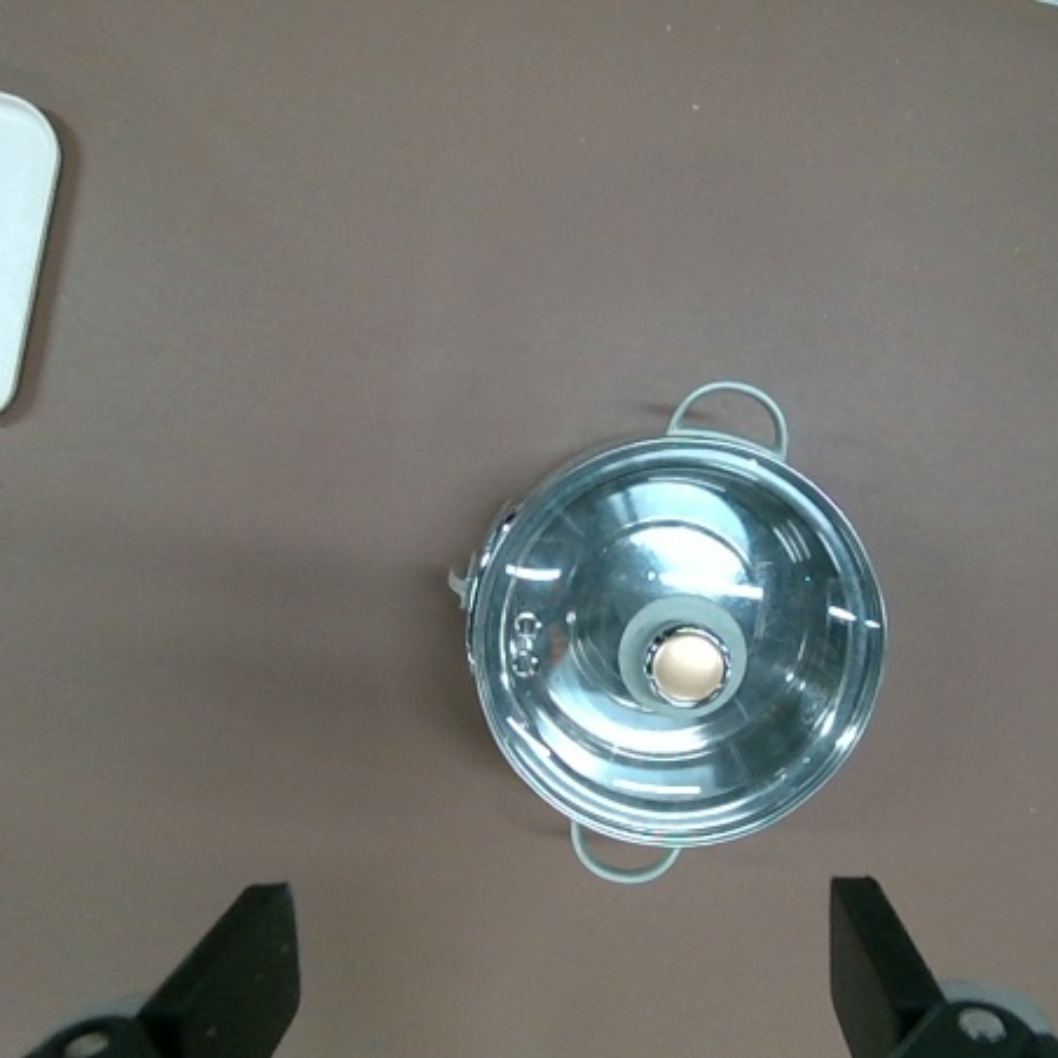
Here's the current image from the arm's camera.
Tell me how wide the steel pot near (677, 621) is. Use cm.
24.5 centimeters
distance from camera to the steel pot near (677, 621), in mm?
485 millimeters from the camera.
